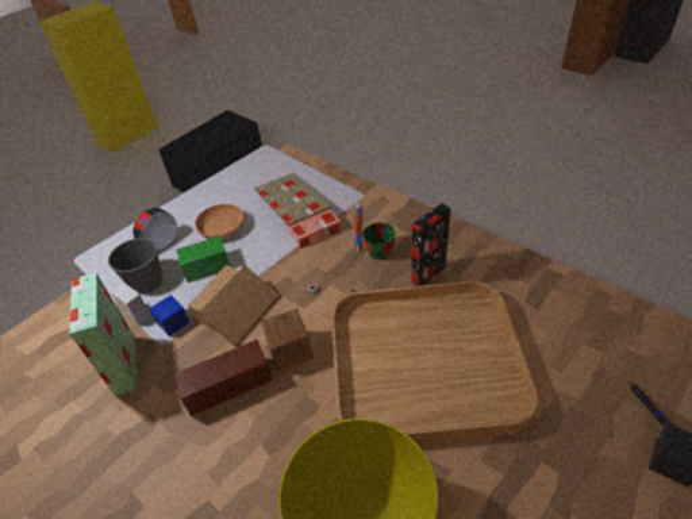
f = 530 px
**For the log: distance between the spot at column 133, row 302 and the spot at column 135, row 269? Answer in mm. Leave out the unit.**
63

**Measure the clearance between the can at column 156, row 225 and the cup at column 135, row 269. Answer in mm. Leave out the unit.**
25

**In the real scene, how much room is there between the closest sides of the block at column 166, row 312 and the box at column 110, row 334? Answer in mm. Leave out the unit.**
42

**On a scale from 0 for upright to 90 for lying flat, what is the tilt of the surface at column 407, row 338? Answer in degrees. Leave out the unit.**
90

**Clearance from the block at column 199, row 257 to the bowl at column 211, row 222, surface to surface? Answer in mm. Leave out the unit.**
25

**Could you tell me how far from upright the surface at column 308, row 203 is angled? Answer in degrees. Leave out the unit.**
81

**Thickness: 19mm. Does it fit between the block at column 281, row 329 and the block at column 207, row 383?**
No

